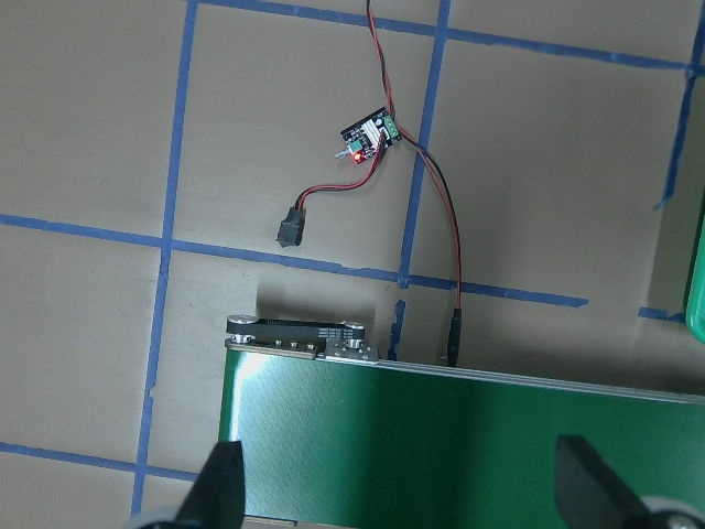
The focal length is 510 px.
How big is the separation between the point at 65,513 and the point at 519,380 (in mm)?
487

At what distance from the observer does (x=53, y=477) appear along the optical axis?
0.54 m

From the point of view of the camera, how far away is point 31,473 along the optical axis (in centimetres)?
53.5

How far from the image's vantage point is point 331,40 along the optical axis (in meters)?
0.49

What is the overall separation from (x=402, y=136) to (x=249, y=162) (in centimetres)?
15.2

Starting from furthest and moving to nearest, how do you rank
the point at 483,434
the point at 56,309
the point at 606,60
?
the point at 56,309, the point at 606,60, the point at 483,434

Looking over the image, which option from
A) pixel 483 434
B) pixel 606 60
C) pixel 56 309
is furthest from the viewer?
pixel 56 309

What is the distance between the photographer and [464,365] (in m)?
0.52

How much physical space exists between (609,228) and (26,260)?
1.912ft

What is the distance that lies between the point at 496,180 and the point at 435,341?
17.0 centimetres

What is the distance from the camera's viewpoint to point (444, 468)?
1.440 ft

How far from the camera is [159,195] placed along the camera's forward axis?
50.7 cm

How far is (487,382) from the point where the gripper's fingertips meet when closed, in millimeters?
291

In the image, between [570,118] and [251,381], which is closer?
[251,381]

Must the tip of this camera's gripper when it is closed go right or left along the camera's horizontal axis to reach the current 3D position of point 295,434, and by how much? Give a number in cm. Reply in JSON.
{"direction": "left", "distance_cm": 6.4}

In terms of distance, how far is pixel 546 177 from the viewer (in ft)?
1.64

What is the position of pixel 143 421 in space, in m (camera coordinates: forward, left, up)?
(0.528, 0.219, -0.160)

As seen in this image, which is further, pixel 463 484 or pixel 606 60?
pixel 606 60

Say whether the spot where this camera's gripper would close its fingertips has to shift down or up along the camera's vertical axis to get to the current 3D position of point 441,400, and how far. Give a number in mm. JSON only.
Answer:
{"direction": "down", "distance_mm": 57}

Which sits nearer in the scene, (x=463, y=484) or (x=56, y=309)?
(x=463, y=484)

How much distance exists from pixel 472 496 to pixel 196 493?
1.248ft

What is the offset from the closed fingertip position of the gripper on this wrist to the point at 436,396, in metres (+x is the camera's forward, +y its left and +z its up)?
(0.274, -0.057, -0.053)

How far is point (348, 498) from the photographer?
1.457 ft

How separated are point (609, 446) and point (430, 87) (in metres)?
0.36

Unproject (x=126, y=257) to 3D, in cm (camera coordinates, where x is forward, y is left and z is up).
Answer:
(51.3, 23.0, 0.9)

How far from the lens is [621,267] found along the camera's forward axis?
0.51 m

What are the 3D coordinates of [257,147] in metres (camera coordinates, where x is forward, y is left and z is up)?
(0.501, 0.096, 0.117)
